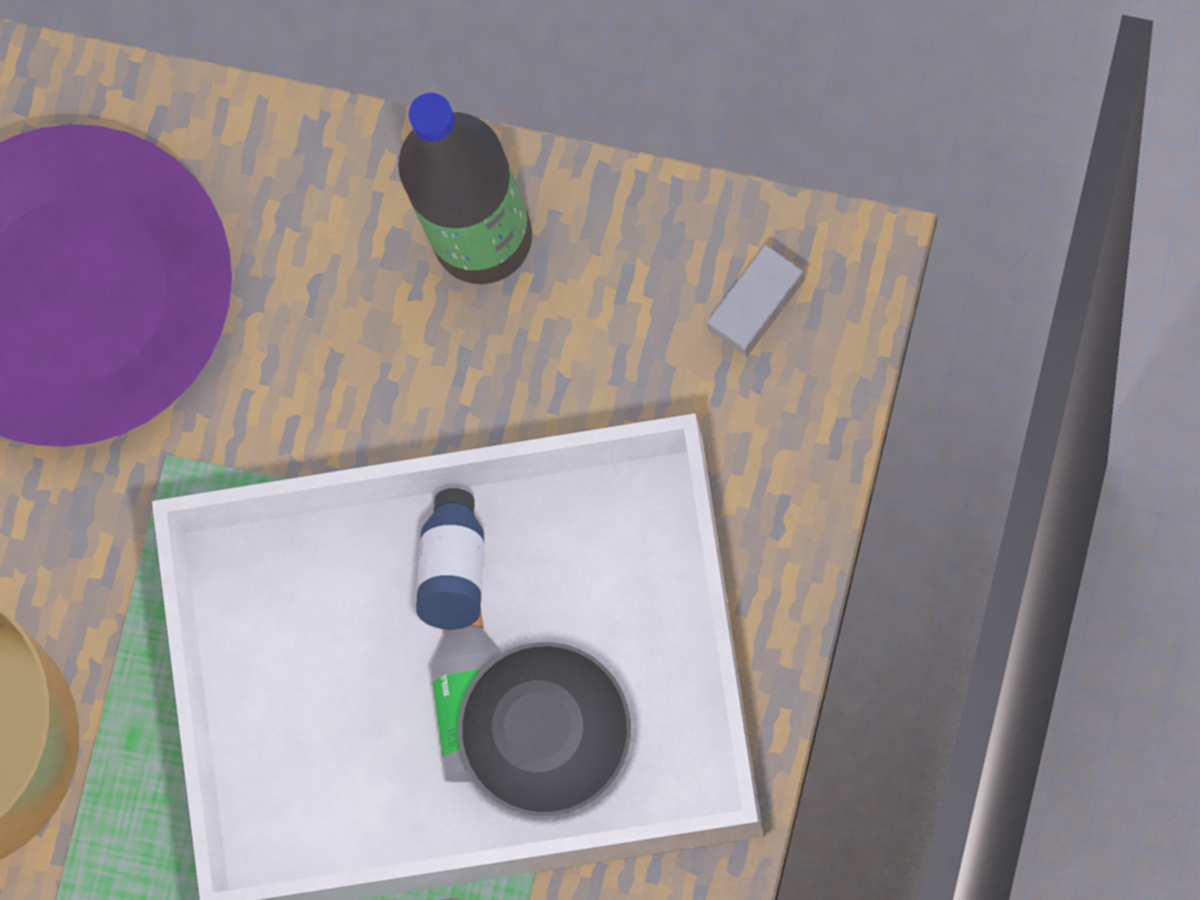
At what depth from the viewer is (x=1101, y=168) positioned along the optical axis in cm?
265.9

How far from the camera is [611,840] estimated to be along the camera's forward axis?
3015 millimetres

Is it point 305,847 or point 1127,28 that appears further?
point 305,847

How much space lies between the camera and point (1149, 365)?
3.885 m

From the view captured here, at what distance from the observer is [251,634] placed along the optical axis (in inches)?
123.92

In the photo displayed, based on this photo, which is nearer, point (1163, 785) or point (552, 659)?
point (552, 659)

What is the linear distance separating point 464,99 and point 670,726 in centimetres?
106.0

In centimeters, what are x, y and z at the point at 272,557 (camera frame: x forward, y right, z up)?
(315.9, -24.2, -8.0)

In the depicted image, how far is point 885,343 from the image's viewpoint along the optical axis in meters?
3.160

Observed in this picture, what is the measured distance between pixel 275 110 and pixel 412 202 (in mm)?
249

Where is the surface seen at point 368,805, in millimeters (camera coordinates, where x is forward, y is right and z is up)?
(3110, -169, -259)

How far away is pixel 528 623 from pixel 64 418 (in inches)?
15.11

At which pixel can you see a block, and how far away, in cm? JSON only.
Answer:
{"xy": [755, 301], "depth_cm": 315.0}

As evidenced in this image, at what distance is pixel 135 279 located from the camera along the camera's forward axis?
3.221 metres

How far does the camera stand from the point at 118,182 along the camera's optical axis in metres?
3.234

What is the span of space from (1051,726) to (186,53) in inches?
40.72

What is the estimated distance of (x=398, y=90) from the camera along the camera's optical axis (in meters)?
4.012

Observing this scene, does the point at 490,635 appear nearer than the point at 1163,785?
Yes
